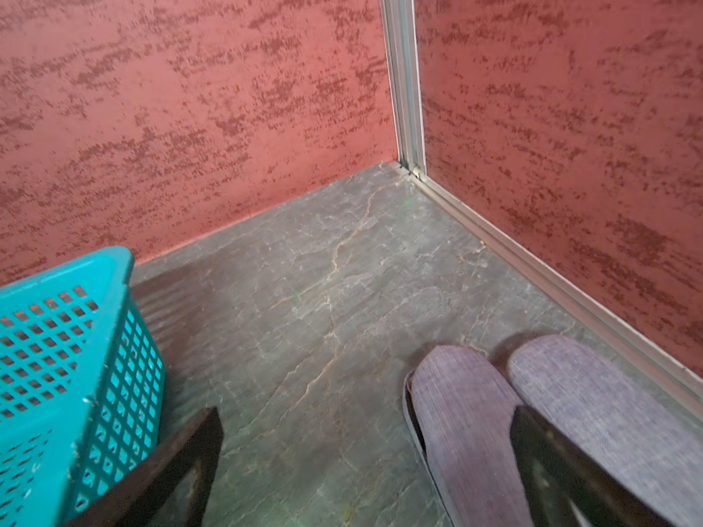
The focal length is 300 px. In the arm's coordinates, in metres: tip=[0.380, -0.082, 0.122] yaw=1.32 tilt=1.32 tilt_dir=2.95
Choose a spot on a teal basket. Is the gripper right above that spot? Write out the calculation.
Teal basket: at (58, 368)
Going straight down, the gripper lands at: (411, 511)
Error right in the picture ≈ -0.282 m
Error up in the picture ≈ 0.091 m
Picture right, in the arm's axes = (cos(yaw), sin(yaw)) = (cos(1.32), sin(1.32)) = (0.248, 0.969)
Picture up, in the arm's axes = (-sin(yaw), cos(yaw)) = (-0.969, 0.248)
Move = error right × picture right + error up × picture up = -0.282 × (0.248, 0.969) + 0.091 × (-0.969, 0.248) = (-0.158, -0.251) m
New position = tip + move = (0.380, -0.082) + (-0.158, -0.251) = (0.222, -0.333) m
Distance to move = √((-0.158)² + (-0.251)²) = 0.297 m
Lined up (within 0.02 m)? 0.297 ≥ 0.02, so no
